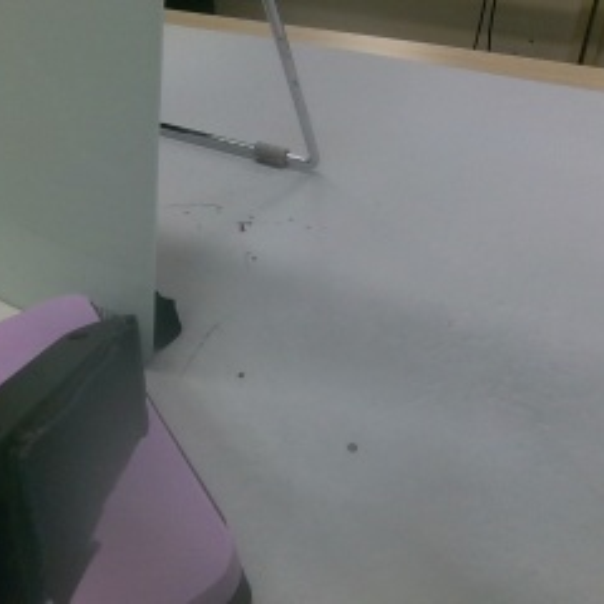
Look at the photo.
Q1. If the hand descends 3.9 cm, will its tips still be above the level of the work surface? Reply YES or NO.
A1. YES

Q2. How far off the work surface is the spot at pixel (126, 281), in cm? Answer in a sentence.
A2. Its height is 2.8 cm.

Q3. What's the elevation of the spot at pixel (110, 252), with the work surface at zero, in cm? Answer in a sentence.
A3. Its height is 3.6 cm.

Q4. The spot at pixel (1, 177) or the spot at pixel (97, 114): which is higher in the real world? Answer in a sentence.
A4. It's the spot at pixel (97, 114).

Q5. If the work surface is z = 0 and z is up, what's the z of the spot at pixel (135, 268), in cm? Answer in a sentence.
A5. It's 3.4 cm up.

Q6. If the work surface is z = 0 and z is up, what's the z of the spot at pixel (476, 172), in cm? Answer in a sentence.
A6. It's 0.0 cm up.

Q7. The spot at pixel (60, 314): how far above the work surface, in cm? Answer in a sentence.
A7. It's 2.8 cm up.

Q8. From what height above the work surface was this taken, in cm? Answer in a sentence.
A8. The camera is at 14.3 cm.

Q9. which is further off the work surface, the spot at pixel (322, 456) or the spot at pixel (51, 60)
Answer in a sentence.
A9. The spot at pixel (51, 60) is higher.

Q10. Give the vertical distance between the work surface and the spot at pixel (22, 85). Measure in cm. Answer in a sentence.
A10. It's 7.9 cm up.

